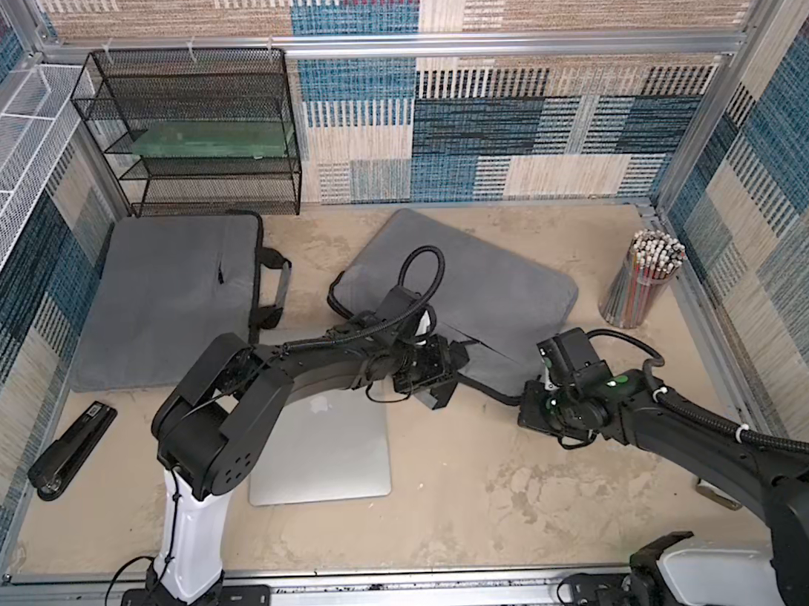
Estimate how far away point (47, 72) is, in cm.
94.1
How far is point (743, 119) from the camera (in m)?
1.005
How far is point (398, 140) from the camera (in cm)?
114.9
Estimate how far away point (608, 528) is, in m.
0.819
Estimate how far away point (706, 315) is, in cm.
110.7
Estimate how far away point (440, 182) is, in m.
1.233
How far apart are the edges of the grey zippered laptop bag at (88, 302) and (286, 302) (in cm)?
38.0
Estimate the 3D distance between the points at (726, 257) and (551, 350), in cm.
56.2
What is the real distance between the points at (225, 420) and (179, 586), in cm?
23.3
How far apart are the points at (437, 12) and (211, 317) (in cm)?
66.6
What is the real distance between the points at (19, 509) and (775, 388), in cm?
125.0
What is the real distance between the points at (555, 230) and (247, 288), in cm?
64.8
